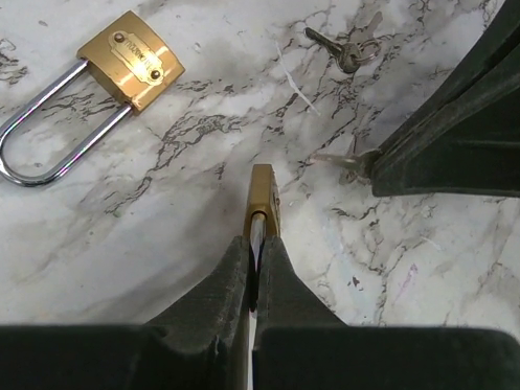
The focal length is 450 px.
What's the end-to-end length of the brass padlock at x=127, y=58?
Estimated 0.072 meters.
